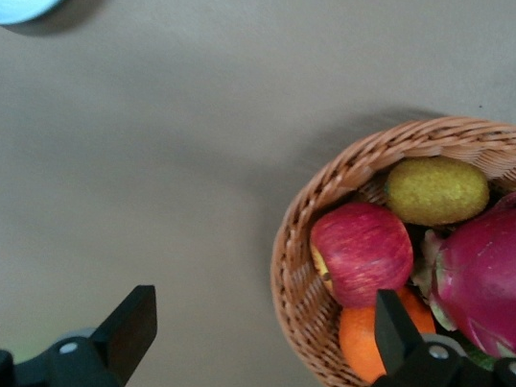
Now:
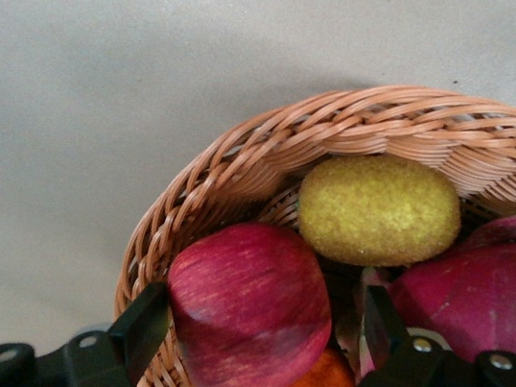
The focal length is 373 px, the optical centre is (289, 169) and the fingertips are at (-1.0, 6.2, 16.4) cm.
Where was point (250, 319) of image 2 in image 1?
[371, 252]
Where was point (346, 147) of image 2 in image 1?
[417, 153]
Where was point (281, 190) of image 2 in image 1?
[366, 183]
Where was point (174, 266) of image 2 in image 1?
[319, 227]
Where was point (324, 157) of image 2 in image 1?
[402, 159]
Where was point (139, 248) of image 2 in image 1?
[292, 219]
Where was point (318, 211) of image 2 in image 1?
[404, 191]
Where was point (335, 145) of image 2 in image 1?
[410, 152]
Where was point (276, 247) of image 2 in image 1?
[379, 214]
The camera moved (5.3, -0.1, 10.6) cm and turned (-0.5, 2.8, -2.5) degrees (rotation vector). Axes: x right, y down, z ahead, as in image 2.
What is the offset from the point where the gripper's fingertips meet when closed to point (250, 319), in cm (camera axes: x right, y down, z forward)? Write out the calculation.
Match in image 1: (371, 252)
Lens distortion: small
With the camera's turn undone = (371, 252) rotated by (0.5, -2.8, 2.5) degrees = (348, 251)
Disparity in x = 348 − 250 = 98 px
Pixels from centre = 348 − 289 = 59 px
Depth = (focal length × move right − pixels from centre × move ahead) / disparity = (373 × 5.3 − 59 × 10.6) / 98 = (1976.9 − 625.4) / 98 = 1351.5 / 98 = 13.8 cm
Right of the camera = (x − centre x) × depth / focal length = (250 − 289) × 13.8 / 373 = -1.4 cm
Down from the camera = (y − centre y) × depth / focal length = (319 − 169) × 13.8 / 373 = 5.5 cm
Offset = (right, down, depth) − fingertips = (-1.4, 5.5, 13.8) − (-1.0, 6.2, 16.4) = (-0.4, -0.7, -2.6) cm
Would closing now pinch that exact spot? yes
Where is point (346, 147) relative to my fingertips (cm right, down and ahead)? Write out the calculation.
Match in image 1: (417, 153)
Lens distortion: small
With the camera's turn undone = (417, 153) rotated by (0.5, -2.8, 2.5) degrees = (398, 155)
Disparity in x = 398 − 346 = 52 px
Pixels from centre = 398 − 289 = 109 px
Depth = (focal length × move right − pixels from centre × move ahead) / disparity = (373 × 5.3 − 109 × 10.6) / 52 = (1976.9 − 1155.4) / 52 = 821.5 / 52 = 15.8 cm
Right of the camera = (x − centre x) × depth / focal length = (346 − 289) × 15.8 / 373 = 2.4 cm
Down from the camera = (y − centre y) × depth / focal length = (147 − 169) × 15.8 / 373 = -0.9 cm
Offset = (right, down, depth) − fingertips = (2.4, -0.9, 15.8) − (-1.0, 6.2, 16.4) = (3.4, -7.1, -0.6) cm
Would closing now pinch that exact spot? no
